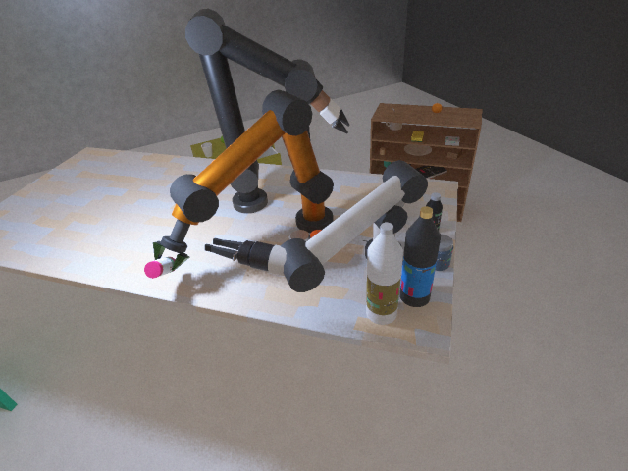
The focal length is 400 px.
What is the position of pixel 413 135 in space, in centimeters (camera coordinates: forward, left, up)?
(260.5, -65.3, 65.3)

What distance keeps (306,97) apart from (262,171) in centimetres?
56.2

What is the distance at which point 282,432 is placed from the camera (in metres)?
1.762

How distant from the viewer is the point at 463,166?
8.504 ft

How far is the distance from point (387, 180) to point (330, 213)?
0.342 meters

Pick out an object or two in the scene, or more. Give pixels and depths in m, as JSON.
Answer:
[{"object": "bottle", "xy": [159, 267], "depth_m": 1.117}]

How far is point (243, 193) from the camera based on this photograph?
1535mm

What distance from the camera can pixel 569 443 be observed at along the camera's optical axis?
164.9 cm

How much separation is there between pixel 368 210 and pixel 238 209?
669mm

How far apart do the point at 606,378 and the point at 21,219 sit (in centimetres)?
268.7

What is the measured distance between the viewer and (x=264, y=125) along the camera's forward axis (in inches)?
44.89

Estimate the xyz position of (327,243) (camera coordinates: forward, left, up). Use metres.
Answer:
(0.981, -0.033, -0.021)

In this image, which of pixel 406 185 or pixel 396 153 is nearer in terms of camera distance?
pixel 406 185

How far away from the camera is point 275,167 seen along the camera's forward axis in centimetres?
183.5

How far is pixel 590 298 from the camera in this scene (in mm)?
2226

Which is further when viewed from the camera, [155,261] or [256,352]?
[256,352]

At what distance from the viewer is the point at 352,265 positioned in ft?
4.241

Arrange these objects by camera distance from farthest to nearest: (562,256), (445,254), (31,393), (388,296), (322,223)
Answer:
1. (562,256)
2. (31,393)
3. (322,223)
4. (445,254)
5. (388,296)
